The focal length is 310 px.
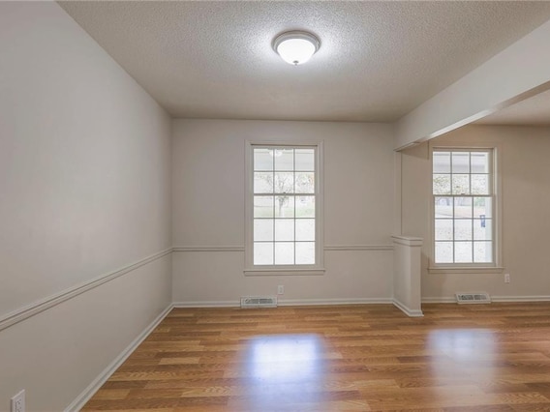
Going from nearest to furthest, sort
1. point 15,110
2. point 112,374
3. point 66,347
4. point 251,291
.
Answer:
point 15,110 < point 66,347 < point 112,374 < point 251,291

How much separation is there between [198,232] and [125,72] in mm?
2176

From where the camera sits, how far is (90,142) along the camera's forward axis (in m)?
2.21

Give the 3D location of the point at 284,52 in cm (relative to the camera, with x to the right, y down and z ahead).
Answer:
(7, -109, 217)

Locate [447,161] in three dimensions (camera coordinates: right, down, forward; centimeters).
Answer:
(254, -64, 439)

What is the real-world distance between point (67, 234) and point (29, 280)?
0.37 metres

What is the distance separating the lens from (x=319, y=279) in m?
4.29

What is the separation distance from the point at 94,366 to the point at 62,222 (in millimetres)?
1143

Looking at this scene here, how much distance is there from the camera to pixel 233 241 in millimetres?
4251

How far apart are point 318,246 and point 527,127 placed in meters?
3.52

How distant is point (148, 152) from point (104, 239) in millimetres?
1266

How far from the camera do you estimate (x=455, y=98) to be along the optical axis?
2.84 m

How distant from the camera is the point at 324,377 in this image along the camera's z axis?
94.2 inches

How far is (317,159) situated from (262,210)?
3.48 ft

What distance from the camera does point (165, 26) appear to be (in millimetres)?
2035

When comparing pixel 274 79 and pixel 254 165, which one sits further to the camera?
pixel 254 165

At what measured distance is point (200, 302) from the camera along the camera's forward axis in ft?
13.9

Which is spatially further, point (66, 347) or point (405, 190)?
point (405, 190)

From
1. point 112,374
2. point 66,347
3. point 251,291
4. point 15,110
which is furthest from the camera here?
point 251,291

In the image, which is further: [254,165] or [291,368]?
[254,165]

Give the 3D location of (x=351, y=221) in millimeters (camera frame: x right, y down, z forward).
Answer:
(1106, 229, 4329)

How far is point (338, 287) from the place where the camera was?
4.30 m

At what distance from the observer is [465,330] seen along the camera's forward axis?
3291 millimetres
